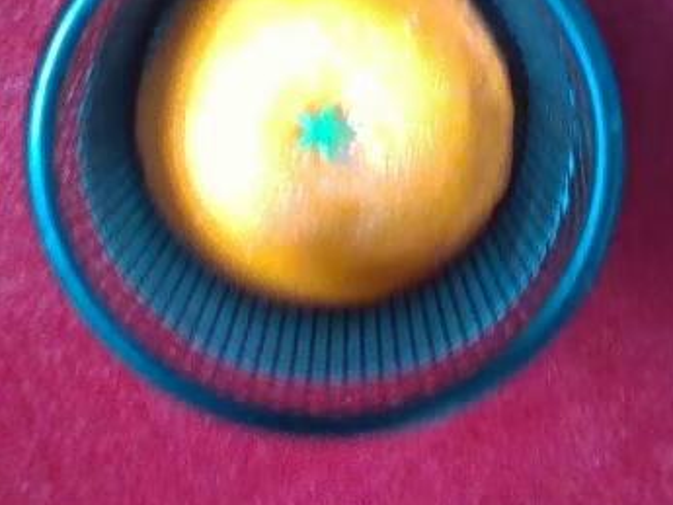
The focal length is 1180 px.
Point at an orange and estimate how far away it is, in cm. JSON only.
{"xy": [324, 104], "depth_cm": 20.8}
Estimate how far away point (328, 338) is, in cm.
20.9
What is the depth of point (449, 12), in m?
0.21
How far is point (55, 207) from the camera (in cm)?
18.9
